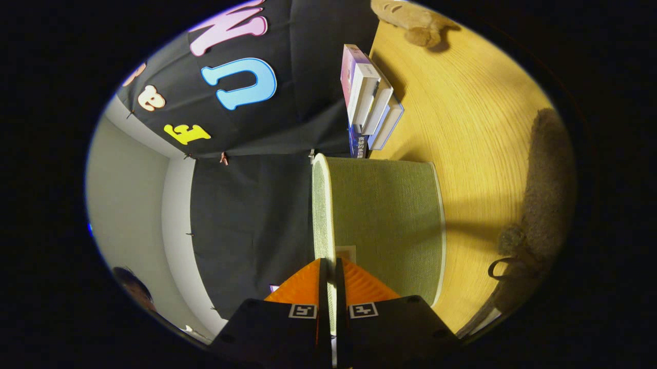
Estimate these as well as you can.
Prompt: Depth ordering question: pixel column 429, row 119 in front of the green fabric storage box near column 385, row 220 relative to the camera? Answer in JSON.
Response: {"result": false}

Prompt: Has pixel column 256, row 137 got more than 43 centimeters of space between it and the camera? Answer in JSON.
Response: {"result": true}

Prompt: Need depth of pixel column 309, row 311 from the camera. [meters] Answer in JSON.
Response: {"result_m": 0.060}

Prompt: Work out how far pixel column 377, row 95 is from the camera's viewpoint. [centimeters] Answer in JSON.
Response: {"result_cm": 25.7}

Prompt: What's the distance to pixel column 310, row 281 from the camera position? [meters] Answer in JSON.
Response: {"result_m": 0.101}

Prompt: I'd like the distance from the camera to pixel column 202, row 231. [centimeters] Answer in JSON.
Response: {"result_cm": 104.7}

